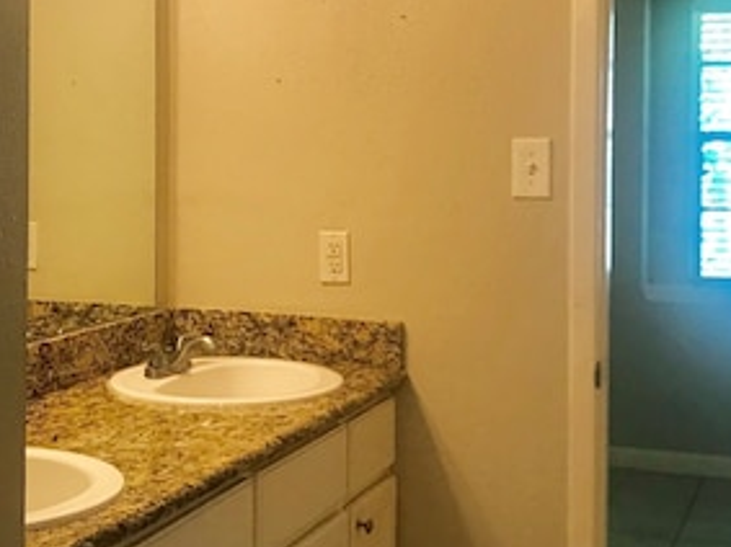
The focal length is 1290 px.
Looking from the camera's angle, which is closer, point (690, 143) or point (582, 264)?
point (582, 264)

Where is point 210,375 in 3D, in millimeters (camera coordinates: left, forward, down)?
(320, 2686, 209)

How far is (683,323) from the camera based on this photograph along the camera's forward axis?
5341 mm

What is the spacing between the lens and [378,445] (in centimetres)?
266

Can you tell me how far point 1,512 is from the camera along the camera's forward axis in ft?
4.18

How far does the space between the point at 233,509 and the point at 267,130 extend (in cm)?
101

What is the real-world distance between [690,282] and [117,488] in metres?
3.92

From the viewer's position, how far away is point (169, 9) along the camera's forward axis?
9.20 feet

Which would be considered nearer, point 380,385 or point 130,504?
point 130,504

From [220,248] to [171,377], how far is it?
39 cm

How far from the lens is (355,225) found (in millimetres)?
2748

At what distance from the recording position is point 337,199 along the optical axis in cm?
275

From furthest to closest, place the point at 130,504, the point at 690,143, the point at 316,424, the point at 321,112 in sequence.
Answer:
1. the point at 690,143
2. the point at 321,112
3. the point at 316,424
4. the point at 130,504

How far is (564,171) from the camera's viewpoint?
258cm

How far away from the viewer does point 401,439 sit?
277 cm

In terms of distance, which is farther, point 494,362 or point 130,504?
point 494,362

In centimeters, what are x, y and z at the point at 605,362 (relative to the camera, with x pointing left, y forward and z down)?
(-48, 267, 18)

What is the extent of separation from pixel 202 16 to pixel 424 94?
1.74 ft

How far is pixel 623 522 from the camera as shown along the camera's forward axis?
4.79 meters

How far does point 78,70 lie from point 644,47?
3246mm

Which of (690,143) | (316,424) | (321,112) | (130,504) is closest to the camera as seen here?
(130,504)

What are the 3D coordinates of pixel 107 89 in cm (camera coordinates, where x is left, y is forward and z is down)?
(54, 265, -38)

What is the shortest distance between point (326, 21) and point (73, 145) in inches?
23.6
